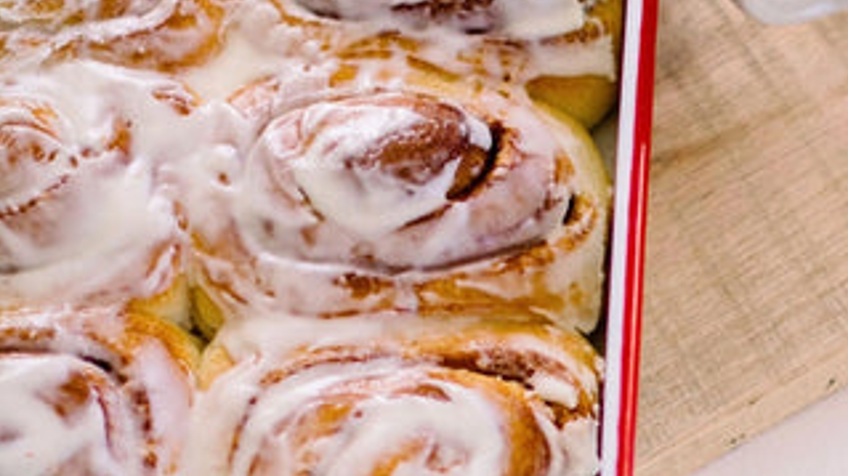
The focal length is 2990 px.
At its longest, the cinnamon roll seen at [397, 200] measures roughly 12 centimetres.
